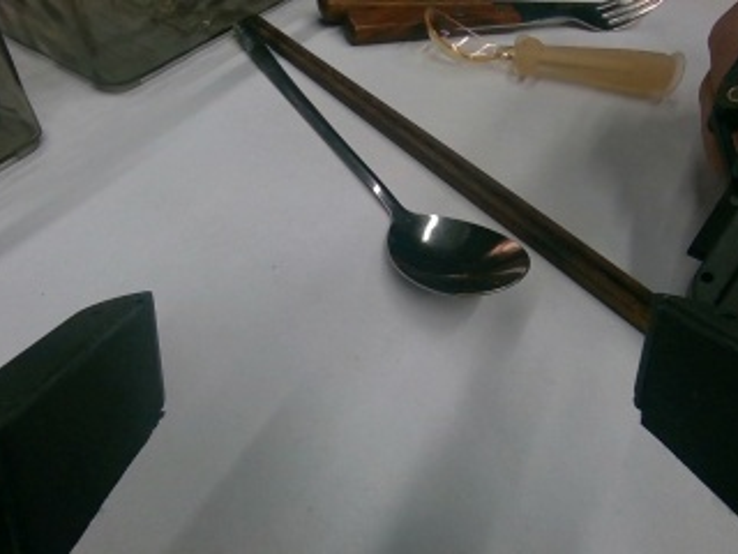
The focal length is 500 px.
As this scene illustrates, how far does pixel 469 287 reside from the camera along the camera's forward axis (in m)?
0.147

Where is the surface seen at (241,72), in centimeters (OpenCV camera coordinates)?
(-5.6, -9.0, 21.8)

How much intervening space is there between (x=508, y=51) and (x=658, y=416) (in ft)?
0.707

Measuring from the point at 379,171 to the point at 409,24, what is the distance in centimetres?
10.2

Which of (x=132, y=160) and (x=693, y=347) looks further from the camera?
(x=132, y=160)

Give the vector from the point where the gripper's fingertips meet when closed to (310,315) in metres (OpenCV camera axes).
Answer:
(-0.024, 0.004, 0.036)

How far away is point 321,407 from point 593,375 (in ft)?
0.273

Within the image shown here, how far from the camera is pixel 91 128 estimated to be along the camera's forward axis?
0.184 meters

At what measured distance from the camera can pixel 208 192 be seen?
0.569 feet

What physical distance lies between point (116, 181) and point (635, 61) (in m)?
0.238

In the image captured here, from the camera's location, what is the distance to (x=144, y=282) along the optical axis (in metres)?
0.148

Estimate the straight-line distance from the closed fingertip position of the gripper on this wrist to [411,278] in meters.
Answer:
0.041

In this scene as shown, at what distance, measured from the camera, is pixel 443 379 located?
14.4 cm

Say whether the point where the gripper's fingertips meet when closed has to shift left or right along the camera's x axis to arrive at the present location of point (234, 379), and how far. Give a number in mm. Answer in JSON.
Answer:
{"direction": "left", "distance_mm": 42}

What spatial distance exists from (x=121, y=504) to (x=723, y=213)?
0.185m

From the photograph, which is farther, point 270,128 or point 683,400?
point 270,128

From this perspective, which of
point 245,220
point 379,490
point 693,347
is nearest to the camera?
point 693,347

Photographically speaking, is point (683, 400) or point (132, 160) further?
point (132, 160)

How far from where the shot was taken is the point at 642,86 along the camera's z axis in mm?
247

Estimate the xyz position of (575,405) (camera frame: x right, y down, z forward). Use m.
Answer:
(0.059, 0.037, 0.146)

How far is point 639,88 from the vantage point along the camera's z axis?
248mm

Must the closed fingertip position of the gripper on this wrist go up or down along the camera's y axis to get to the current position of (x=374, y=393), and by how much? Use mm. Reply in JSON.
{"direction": "down", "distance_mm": 25}

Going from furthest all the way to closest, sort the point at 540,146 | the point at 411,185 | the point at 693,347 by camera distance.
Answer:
the point at 540,146 → the point at 411,185 → the point at 693,347

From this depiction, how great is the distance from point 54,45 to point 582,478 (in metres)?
0.241

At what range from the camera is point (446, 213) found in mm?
185

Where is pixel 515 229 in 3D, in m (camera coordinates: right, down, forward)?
(0.053, -0.017, 0.185)

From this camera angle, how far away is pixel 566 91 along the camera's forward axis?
0.246 meters
